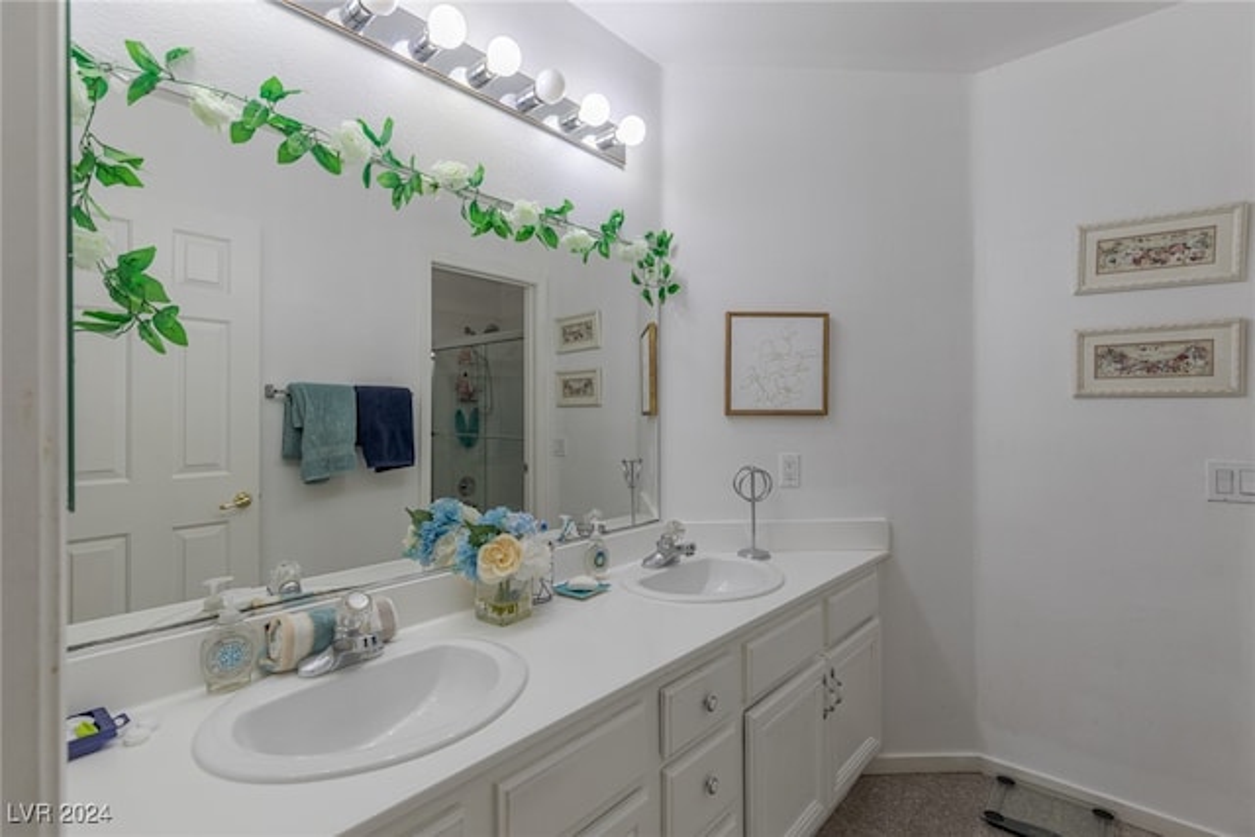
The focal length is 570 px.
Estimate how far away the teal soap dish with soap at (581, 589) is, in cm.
146.8
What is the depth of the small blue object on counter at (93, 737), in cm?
78.8
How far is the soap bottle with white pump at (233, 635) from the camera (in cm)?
94.8
